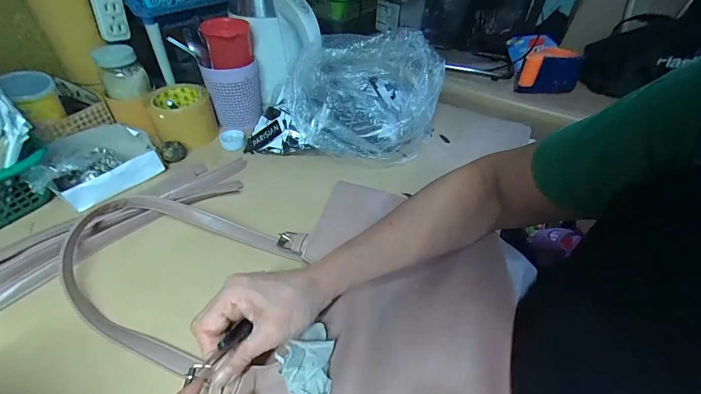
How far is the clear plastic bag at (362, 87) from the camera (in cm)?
55.1
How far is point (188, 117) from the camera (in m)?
0.546
